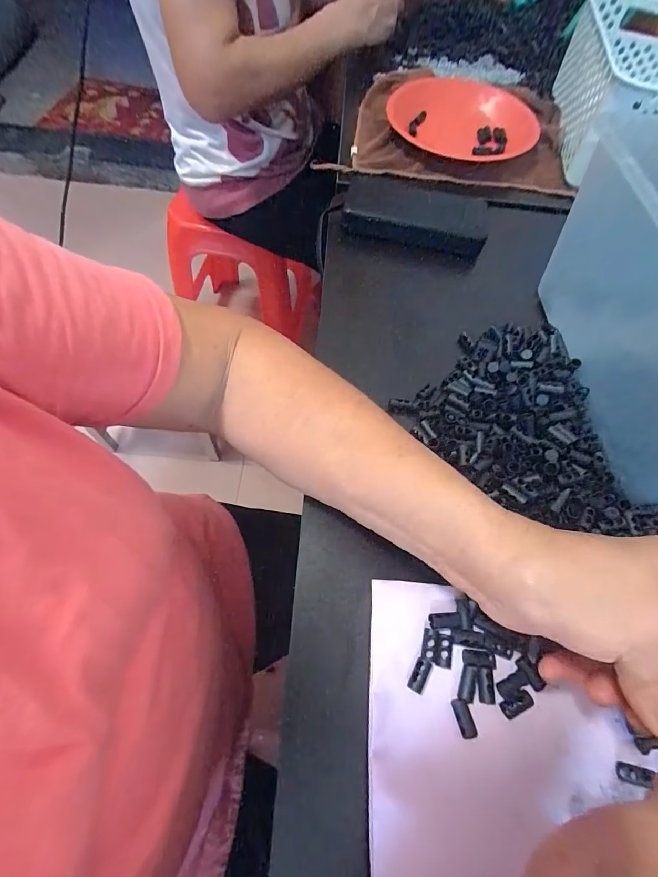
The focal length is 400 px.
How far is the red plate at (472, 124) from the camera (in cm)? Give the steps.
Edges: (386, 105), (540, 134)
Real size ≈ 21.9 cm
Size in the image = √((540 - 386)² + (134 - 105)²) = 157 px
Depth = focal length · real size / size in the image = 400 · 21.9 / 157 = 55.8 cm
